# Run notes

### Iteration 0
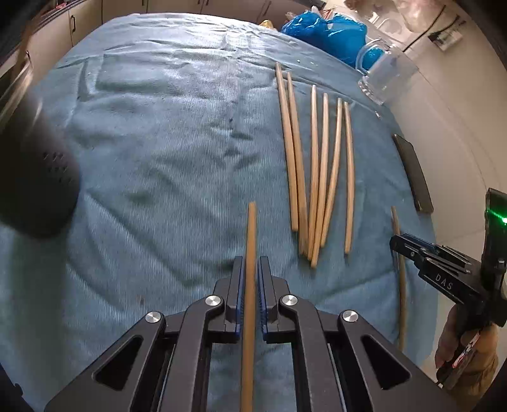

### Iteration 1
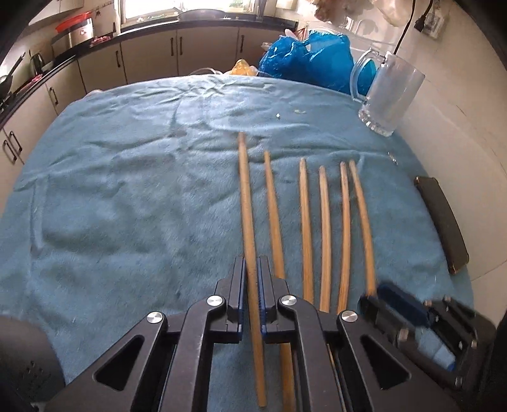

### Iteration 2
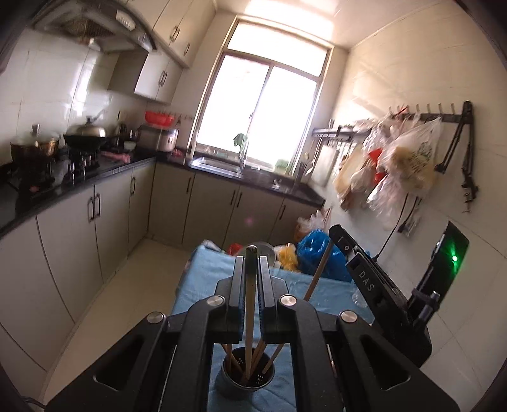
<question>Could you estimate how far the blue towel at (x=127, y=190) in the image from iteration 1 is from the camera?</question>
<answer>5.8 inches</answer>
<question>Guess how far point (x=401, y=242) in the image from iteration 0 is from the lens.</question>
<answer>6.8 inches</answer>
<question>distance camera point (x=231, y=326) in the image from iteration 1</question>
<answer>2.6 inches</answer>
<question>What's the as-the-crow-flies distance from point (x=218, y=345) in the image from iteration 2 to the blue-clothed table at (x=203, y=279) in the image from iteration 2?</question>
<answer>8.2 inches</answer>
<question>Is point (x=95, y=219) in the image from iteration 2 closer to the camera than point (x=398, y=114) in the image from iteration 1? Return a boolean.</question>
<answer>false</answer>
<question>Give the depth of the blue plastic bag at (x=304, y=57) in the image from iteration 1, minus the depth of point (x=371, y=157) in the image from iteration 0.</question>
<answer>7.4 inches</answer>
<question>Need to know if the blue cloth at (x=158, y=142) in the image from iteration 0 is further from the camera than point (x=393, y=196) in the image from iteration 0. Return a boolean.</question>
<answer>false</answer>
